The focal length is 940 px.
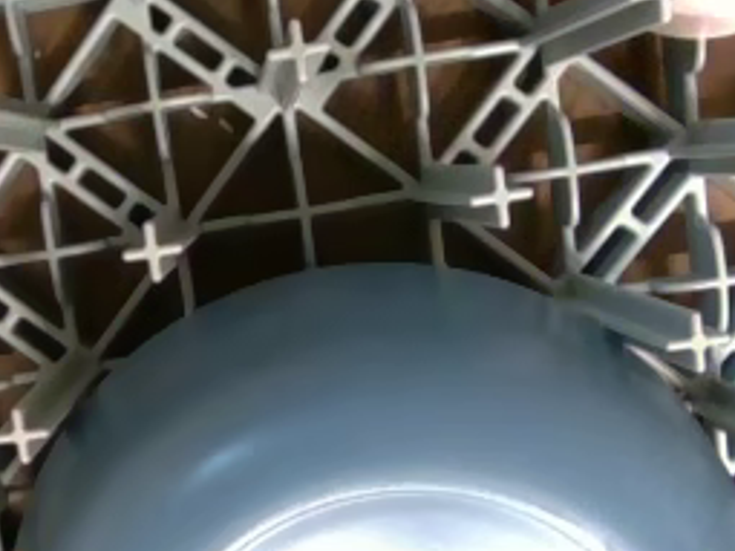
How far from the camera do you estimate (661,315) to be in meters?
0.24

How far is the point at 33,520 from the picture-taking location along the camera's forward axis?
22.4 cm

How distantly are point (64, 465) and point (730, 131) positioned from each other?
0.20 meters

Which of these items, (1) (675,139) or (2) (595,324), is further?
(1) (675,139)

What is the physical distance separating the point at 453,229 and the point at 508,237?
0.02 metres

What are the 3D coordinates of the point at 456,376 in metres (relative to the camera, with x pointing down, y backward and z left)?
(0.022, -0.209, -0.018)

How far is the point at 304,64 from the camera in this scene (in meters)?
0.26

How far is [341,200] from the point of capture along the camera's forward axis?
0.29m

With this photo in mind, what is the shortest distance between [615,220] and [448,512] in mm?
125

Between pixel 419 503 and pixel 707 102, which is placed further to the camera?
pixel 707 102

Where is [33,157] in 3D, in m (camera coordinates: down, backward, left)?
(-0.036, -0.266, 0.099)

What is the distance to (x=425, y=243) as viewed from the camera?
0.30m

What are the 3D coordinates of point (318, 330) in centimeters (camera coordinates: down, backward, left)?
(1.3, -21.7, 1.2)

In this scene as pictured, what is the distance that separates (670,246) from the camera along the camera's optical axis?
30.9 centimetres

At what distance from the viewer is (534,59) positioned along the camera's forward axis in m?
0.29

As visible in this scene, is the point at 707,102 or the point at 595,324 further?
the point at 707,102

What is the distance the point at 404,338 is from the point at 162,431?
5.8 cm

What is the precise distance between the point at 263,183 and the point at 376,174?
34 millimetres

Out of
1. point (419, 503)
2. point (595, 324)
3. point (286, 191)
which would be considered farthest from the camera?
point (286, 191)

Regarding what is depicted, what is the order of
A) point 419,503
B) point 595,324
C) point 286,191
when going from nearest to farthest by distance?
point 419,503 < point 595,324 < point 286,191

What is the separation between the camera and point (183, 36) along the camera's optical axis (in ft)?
0.91

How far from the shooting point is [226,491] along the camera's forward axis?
198 millimetres

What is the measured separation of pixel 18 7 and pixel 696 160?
7.84 inches
